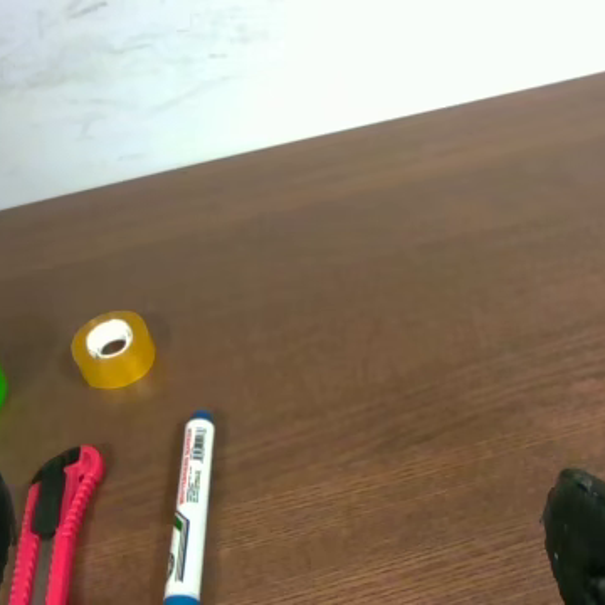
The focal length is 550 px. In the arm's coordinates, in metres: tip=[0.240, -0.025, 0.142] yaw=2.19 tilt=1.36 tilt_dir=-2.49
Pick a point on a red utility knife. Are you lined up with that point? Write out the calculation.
Red utility knife: pixel (66, 481)
Spot straight below the gripper: below the picture
Gap right in the picture ~ -0.135 m
Gap up in the picture ~ 0.110 m
Picture right, in the arm's axes = (cos(yaw), sin(yaw)) = (cos(2.19), sin(2.19)) = (-0.580, 0.814)
Picture up, in the arm's axes = (-sin(yaw), cos(yaw)) = (-0.814, -0.580)
Move = gap right * picture right + gap up * picture up = -0.135 * (-0.580, 0.814) + 0.110 * (-0.814, -0.580) = (-0.011, -0.174) m
Target = tip + move = (0.240, -0.025) + (-0.011, -0.174) = (0.229, -0.199) m
Distance to move = sqrt((-0.011)**2 + (-0.174)**2) = 0.174 m
Lined up (within 0.02 m)? 0.174 >= 0.02, so no
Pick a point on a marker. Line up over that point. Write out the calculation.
Marker: pixel (195, 462)
Spot straight below the gripper: below the picture
Gap right in the picture ~ -0.065 m
Gap up in the picture ~ 0.112 m
Picture right, in the arm's axes = (cos(yaw), sin(yaw)) = (cos(2.19), sin(2.19)) = (-0.580, 0.814)
Picture up, in the arm's axes = (-sin(yaw), cos(yaw)) = (-0.814, -0.580)
Move = gap right * picture right + gap up * picture up = -0.065 * (-0.580, 0.814) + 0.112 * (-0.814, -0.580) = (-0.053, -0.118) m
Target = tip + move = (0.240, -0.025) + (-0.053, -0.118) = (0.187, -0.143) m
Distance to move = sqrt((-0.053)**2 + (-0.118)**2) = 0.129 m
Lined up already (within 0.02 m)? 0.129 >= 0.02, so no
